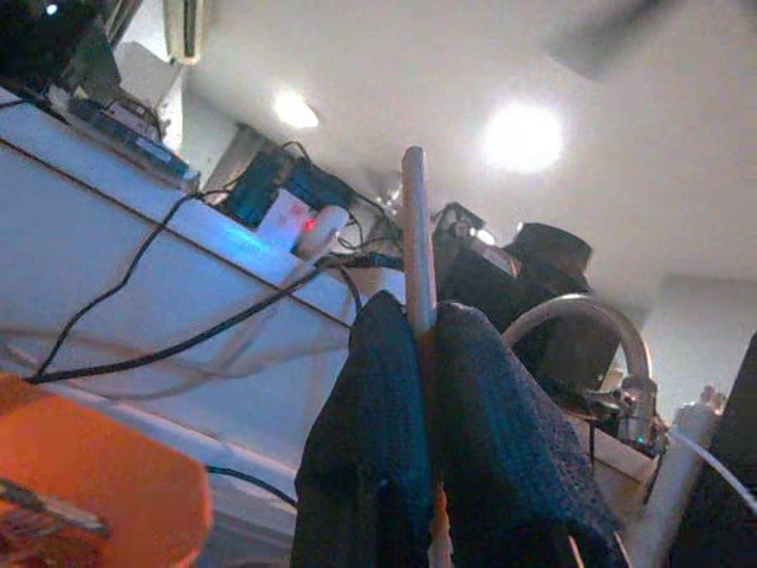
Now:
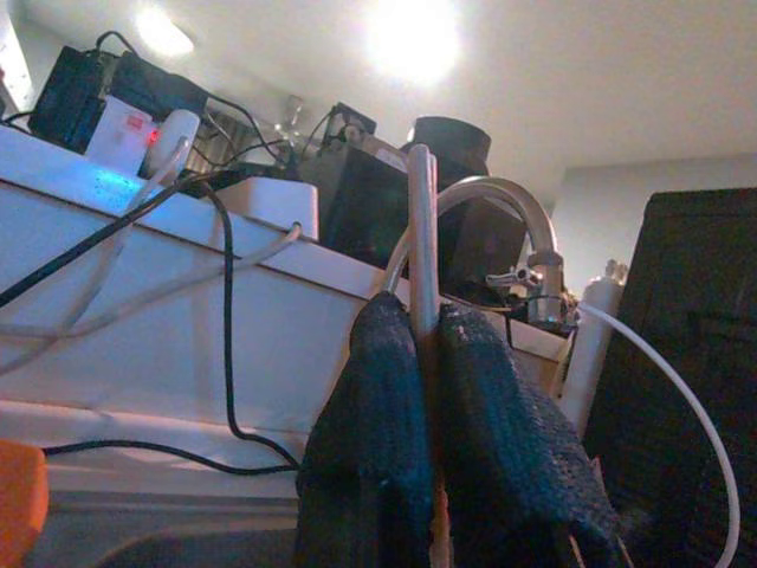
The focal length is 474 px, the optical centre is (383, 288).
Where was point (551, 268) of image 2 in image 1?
[645, 392]
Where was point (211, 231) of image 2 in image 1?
[343, 307]
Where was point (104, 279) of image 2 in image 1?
[253, 334]
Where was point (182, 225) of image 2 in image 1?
[321, 299]
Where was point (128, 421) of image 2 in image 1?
[244, 457]
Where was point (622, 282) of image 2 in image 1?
[719, 411]
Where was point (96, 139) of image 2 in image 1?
[266, 220]
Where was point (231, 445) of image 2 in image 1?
hidden
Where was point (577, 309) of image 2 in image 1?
[667, 434]
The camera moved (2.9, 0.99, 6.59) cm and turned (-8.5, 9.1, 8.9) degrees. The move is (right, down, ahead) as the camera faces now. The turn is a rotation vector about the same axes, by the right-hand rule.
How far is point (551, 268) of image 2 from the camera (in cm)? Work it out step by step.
Match in image 1: (645, 392)
Lens distortion: small
With the camera's turn undone = (645, 392) rotated by (8.5, -9.1, -8.9) degrees = (557, 283)
Shift in y = 283 - 268 = 15 px
Pixels from centre = 283 - 288 = -5 px
Depth = (focal length * move down - pixels from centre * move ahead) / shift = (474 * 0.99 - (-5) * 6.59) / 15 = (469.26 - (-32.95)) / 15 = 502.21 / 15 = 33.5 cm
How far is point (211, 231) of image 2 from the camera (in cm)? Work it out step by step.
Match in image 1: (343, 307)
Lens distortion: small
With the camera's turn undone = (343, 307) rotated by (8.5, -9.1, -8.9) degrees = (263, 248)
Shift in x = 263 - 211 = 52 px
Pixels from centre = 263 - 383 = -120 px
Depth = (focal length * move right - pixels from centre * move ahead) / shift = (474 * 2.9 - (-120) * 6.59) / 52 = (1374.6 - (-790.8)) / 52 = 2165.4 / 52 = 41.6 cm
